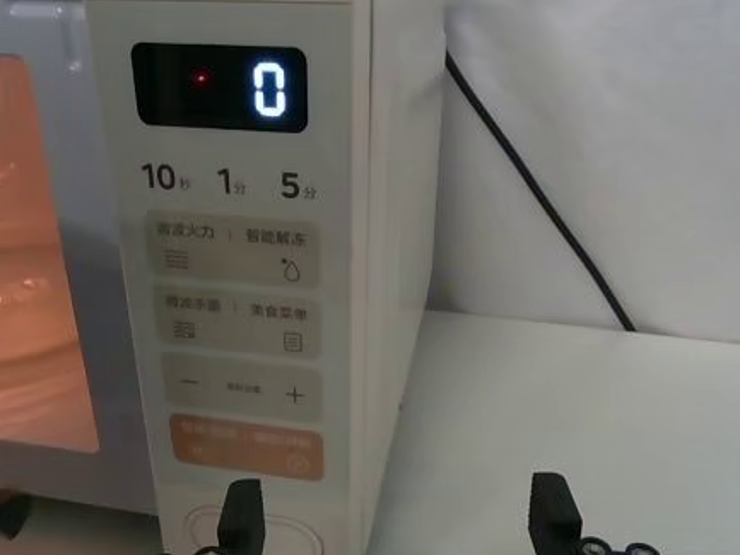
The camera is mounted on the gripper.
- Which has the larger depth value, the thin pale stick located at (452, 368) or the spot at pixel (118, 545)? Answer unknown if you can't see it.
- unknown
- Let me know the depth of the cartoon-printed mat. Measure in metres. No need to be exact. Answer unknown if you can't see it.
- unknown
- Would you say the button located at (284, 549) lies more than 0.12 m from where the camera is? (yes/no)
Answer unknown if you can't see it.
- Yes
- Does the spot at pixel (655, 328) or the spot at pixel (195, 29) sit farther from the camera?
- Ranking the spot at pixel (655, 328) and the spot at pixel (195, 29) by depth, the farther comes out as the spot at pixel (655, 328).
